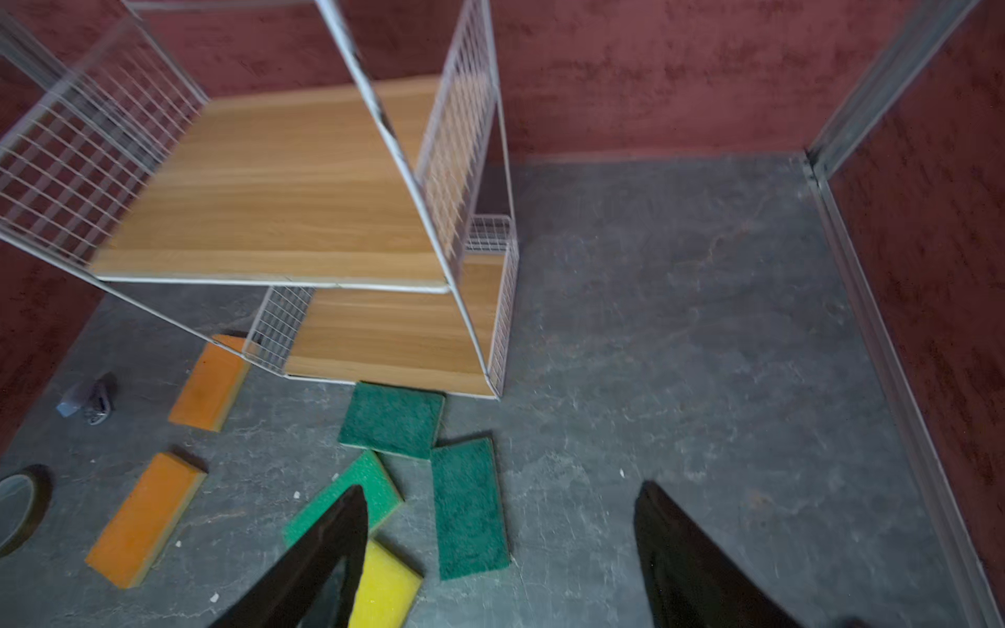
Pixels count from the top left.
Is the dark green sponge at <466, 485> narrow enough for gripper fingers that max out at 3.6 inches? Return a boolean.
true
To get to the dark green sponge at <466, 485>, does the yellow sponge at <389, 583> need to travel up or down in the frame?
up
